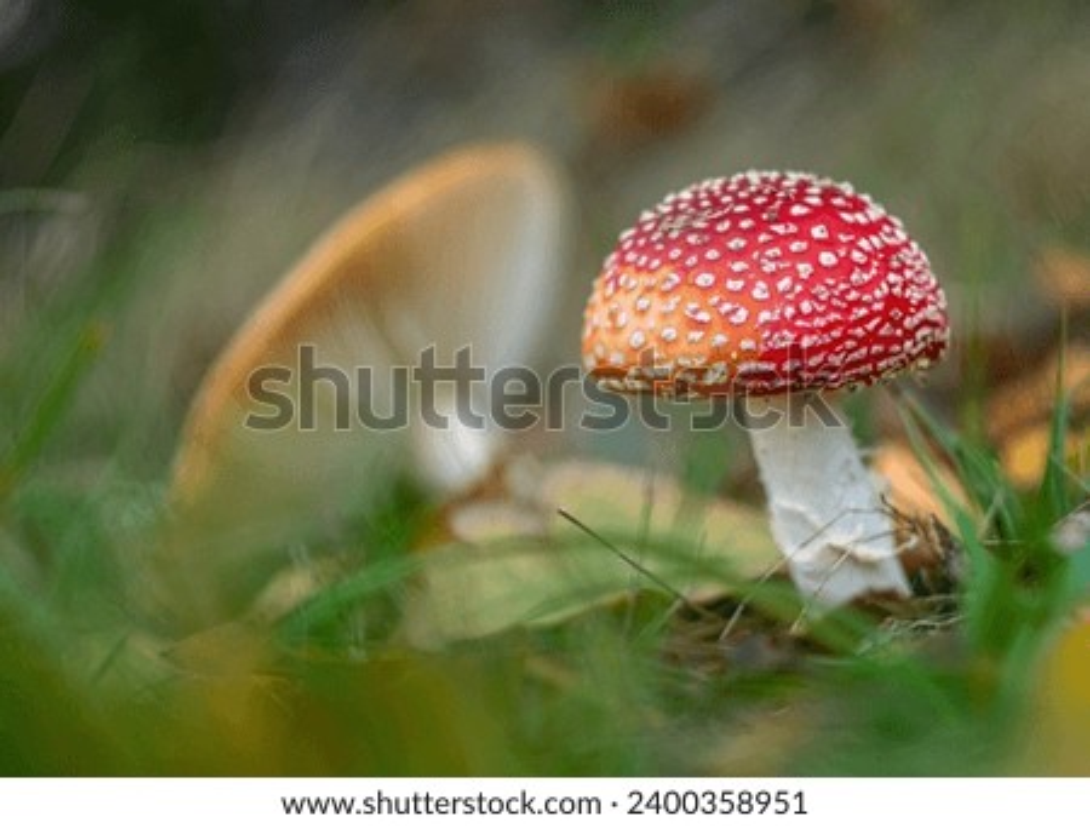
Q1. What distance separates the blurred mushroom in background at [362, 362] from the camera?
(A) 21.4 inches
(B) 5.4 inches
(C) 10.7 inches
(D) 2.7 inches
A1. (A) 21.4 inches

Q2. Camera-to-tan mushroom cap at [393, 299] range?
(A) 36.4 inches
(B) 21.5 inches
A2. (B) 21.5 inches

Q3. Tell me the distance from the viewpoint to the surface at [737, 241].
(A) 27.2 inches
(B) 16.8 inches
A3. (B) 16.8 inches

Q4. Is the white mushroom stem at [822, 502] out past 31 inches from the camera?
(A) No
(B) Yes
A4. (A) No

